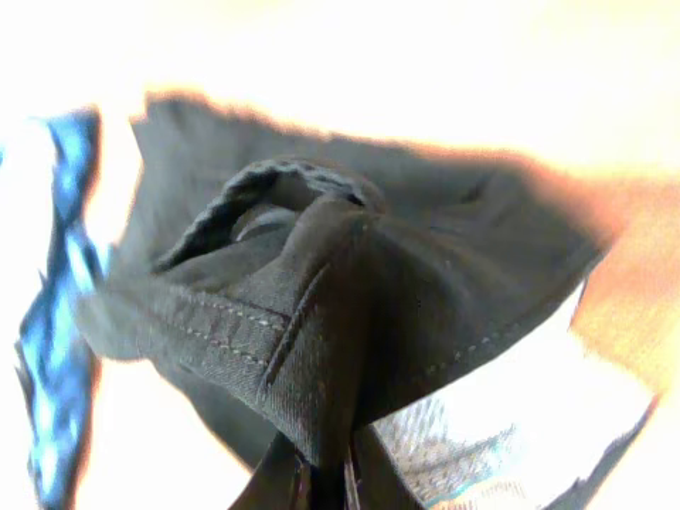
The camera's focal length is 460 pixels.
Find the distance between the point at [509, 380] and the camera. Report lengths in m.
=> around 0.247 m
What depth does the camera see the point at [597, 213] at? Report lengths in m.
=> around 0.249 m
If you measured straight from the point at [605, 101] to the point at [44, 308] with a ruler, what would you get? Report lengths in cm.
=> around 63.1 cm
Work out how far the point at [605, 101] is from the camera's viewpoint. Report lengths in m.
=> around 0.254 m
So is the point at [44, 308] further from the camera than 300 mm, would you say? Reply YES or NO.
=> YES
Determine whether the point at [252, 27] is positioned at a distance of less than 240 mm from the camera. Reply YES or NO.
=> NO
